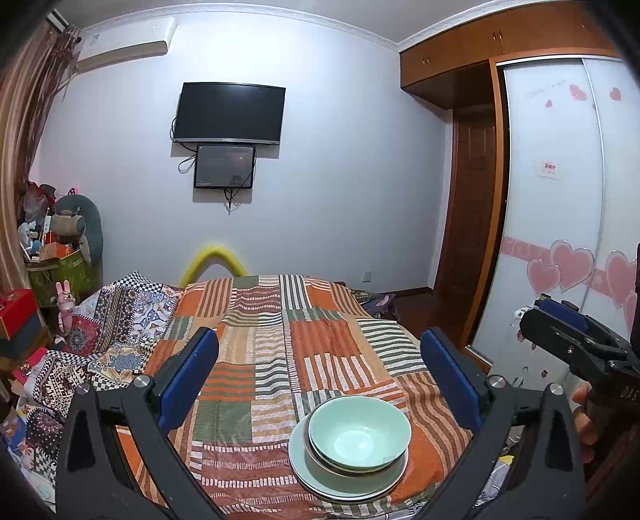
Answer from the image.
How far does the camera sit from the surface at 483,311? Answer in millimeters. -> 1281 millimeters
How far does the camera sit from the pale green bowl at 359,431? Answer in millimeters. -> 317 millimeters
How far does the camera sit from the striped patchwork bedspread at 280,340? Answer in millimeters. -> 596 millimeters
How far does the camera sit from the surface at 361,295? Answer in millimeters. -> 1822 millimeters
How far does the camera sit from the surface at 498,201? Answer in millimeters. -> 1120 millimeters
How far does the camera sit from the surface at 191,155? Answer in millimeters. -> 1361 millimeters
